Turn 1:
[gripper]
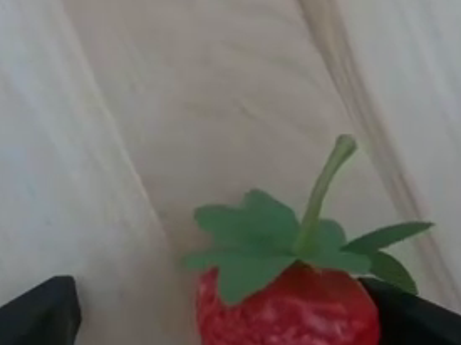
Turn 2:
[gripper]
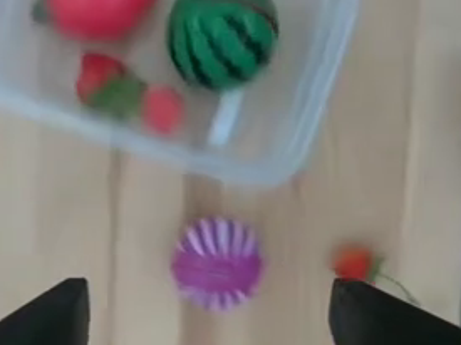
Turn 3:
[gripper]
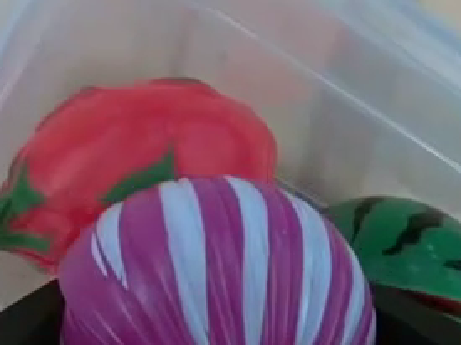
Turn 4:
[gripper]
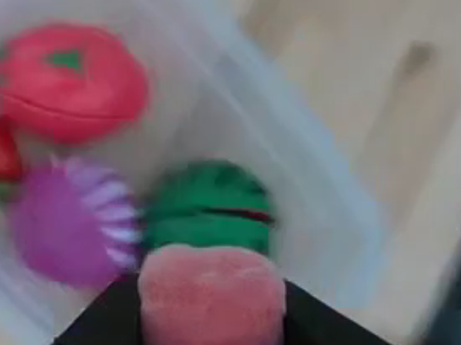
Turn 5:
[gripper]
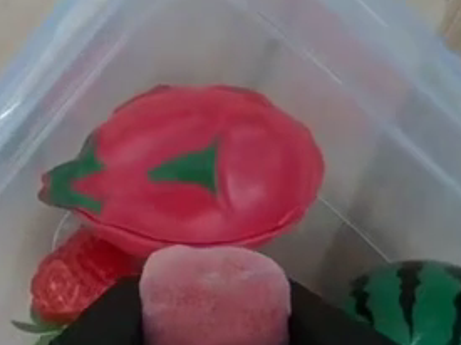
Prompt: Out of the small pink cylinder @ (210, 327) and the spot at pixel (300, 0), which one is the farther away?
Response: the spot at pixel (300, 0)

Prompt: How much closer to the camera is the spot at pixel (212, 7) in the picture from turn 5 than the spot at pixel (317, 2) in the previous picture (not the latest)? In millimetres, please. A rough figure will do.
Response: 131 millimeters

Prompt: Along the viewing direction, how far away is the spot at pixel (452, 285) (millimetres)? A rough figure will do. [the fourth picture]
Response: 337 millimeters

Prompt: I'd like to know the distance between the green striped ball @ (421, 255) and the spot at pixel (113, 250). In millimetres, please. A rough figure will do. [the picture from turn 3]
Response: 77 millimeters

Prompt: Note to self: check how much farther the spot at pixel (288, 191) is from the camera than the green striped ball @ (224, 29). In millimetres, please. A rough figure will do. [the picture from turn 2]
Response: 60 millimeters

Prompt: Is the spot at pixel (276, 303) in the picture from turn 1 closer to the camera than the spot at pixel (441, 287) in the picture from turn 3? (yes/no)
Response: yes

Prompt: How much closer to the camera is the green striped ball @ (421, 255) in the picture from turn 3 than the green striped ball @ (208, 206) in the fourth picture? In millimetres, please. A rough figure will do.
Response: 92 millimeters

